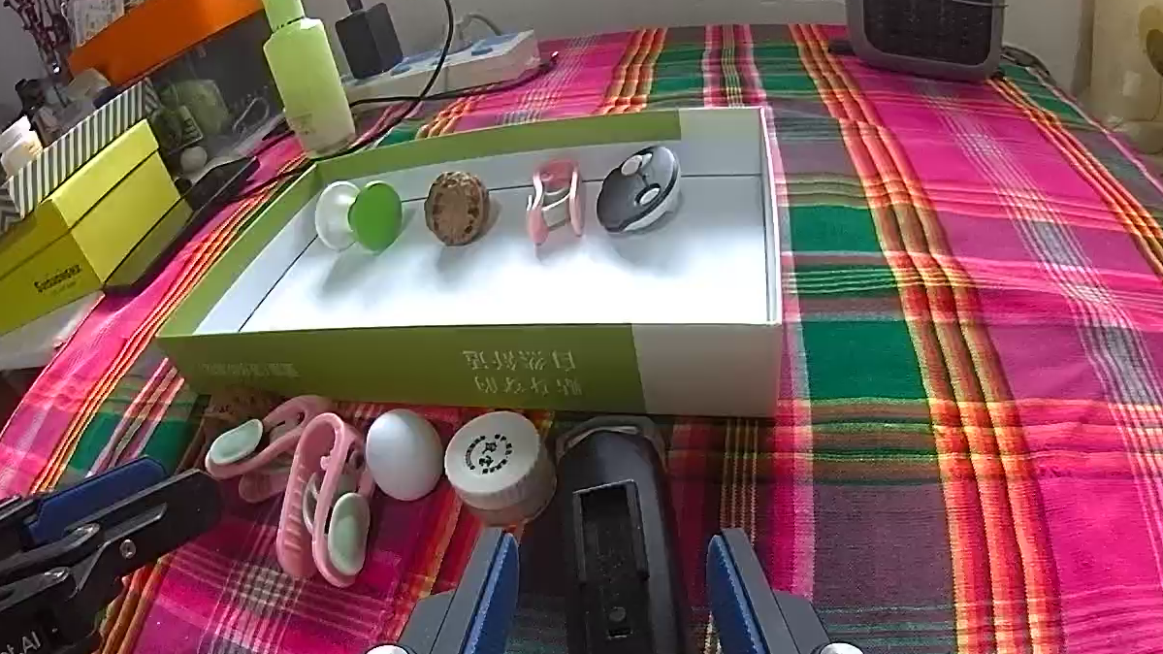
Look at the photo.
- Give a pixel on a white ball, and its distance along the optical axis in cm.
= (403, 451), 15.8 cm
- Point to a white bottle cap.
= (496, 463)
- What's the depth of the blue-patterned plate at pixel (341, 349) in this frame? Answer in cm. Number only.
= No blue-patterned plate in view
- Find a black rectangular case and give the pixel.
= (622, 570)
